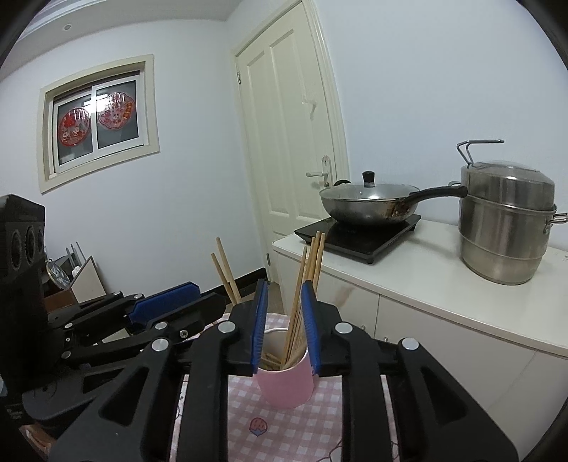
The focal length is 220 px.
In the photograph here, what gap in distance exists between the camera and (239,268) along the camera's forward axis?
184.8 centimetres

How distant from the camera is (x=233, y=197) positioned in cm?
170.2

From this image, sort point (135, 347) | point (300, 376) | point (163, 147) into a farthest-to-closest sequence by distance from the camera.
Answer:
point (163, 147) → point (300, 376) → point (135, 347)

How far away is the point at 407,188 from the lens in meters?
0.635

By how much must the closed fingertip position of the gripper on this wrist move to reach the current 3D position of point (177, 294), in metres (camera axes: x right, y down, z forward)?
(-0.079, 0.010, 0.016)

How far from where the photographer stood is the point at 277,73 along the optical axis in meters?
1.098

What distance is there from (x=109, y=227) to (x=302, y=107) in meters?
1.482

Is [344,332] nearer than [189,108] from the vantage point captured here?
Yes

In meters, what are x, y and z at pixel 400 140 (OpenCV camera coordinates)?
(0.450, -0.350, 0.706)

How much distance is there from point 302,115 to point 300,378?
1170 millimetres

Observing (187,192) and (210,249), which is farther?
(210,249)

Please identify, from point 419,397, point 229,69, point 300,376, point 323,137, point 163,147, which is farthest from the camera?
point 229,69

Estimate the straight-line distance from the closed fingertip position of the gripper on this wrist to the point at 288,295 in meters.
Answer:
0.628

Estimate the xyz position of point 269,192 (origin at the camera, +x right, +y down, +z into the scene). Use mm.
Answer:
(-97, -283, 1569)

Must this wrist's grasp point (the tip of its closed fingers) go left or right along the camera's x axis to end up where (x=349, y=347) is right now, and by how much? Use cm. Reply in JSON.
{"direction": "right", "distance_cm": 2.2}

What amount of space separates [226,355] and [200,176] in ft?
5.384

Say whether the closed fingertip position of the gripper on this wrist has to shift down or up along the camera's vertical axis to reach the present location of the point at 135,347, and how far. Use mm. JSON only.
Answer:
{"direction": "down", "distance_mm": 17}

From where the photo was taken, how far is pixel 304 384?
24.0 cm

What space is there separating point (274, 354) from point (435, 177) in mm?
761

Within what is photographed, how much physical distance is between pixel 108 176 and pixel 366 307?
1667 millimetres

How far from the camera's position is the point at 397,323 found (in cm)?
38.3

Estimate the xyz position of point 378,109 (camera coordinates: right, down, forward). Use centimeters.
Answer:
(38.4, -49.4, 72.6)

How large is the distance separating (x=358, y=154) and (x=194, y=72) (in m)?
1.443

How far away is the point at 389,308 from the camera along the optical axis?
395mm

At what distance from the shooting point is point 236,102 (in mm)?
1519

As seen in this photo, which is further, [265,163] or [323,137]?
[265,163]

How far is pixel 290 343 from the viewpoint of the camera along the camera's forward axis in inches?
10.49
